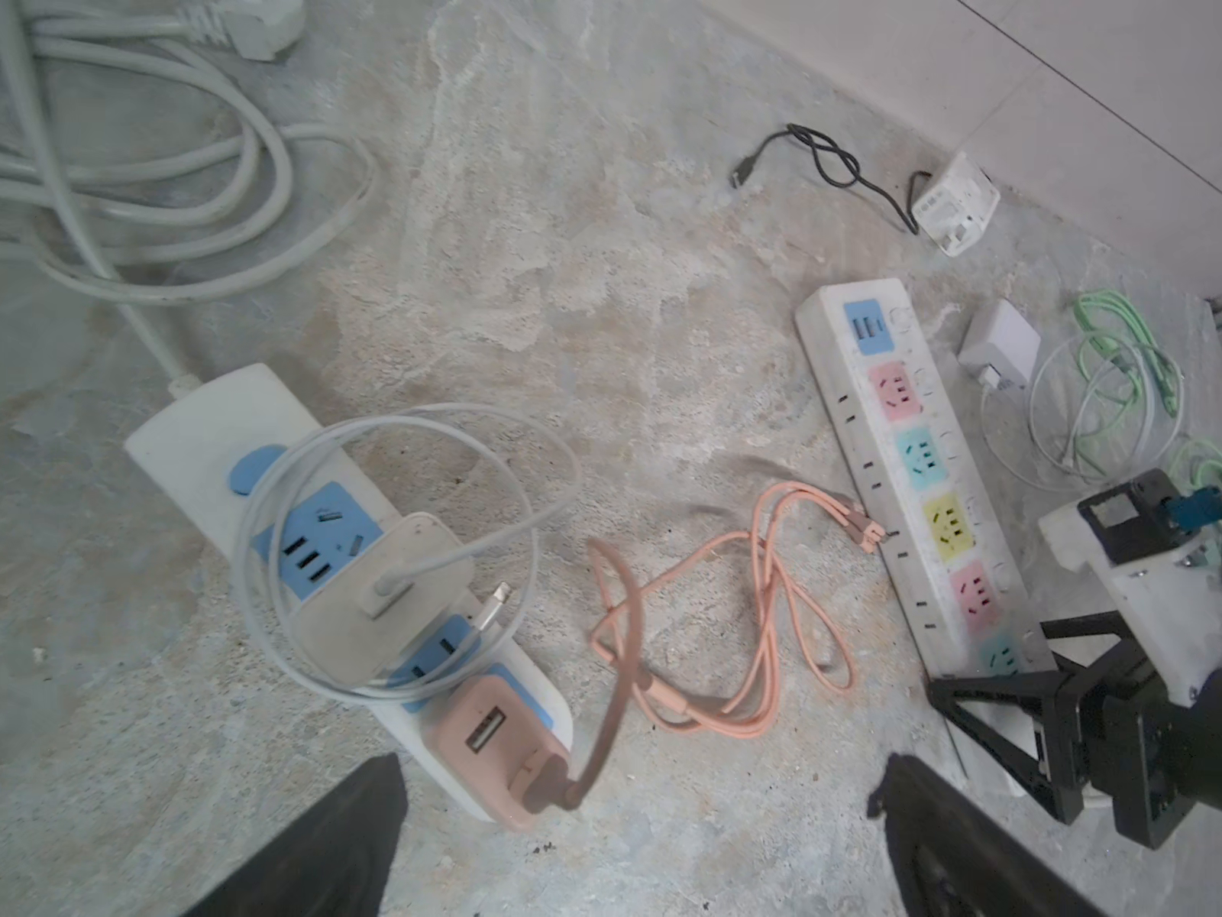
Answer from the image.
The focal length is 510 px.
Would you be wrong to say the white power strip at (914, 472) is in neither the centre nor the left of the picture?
No.

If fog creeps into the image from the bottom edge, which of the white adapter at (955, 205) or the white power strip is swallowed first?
The white power strip.

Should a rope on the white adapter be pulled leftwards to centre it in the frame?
Yes.

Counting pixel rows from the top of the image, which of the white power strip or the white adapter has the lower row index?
The white adapter.

